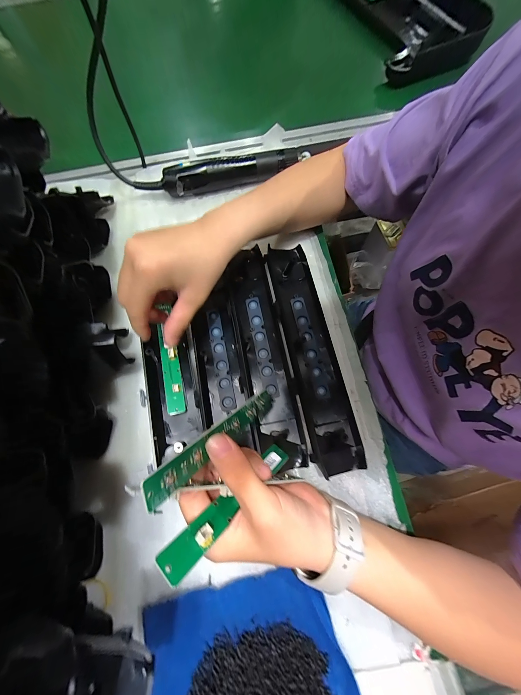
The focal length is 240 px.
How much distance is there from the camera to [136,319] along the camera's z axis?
218 millimetres

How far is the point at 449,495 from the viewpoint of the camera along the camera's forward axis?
0.698m

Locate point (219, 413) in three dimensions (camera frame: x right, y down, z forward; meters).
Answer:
(-0.046, 0.074, 0.273)

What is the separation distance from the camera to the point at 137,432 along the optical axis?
274 millimetres

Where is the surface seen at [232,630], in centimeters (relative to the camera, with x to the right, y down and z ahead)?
(-2.5, 25.1, 21.7)

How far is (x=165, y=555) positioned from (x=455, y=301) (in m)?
0.296

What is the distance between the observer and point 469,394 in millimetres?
220

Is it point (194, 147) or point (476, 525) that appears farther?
point (476, 525)

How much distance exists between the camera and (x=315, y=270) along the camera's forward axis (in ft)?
1.078

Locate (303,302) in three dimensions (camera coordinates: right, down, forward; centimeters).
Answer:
(5.4, -5.7, 30.8)

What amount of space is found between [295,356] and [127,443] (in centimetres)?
21.3

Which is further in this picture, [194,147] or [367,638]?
[194,147]

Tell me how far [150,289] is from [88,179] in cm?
35.1

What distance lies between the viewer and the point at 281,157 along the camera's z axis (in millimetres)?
349

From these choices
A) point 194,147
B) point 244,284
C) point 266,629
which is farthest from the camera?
point 194,147

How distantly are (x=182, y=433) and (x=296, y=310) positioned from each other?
0.646ft

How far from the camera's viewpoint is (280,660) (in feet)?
0.677

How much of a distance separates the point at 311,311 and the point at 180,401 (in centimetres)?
18.9

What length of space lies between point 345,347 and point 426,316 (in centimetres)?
8.9

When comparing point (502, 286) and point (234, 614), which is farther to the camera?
point (234, 614)

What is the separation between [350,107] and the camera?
2.948ft

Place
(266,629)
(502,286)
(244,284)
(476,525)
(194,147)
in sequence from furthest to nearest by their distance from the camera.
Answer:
1. (476,525)
2. (194,147)
3. (244,284)
4. (266,629)
5. (502,286)

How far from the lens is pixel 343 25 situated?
2.166 feet
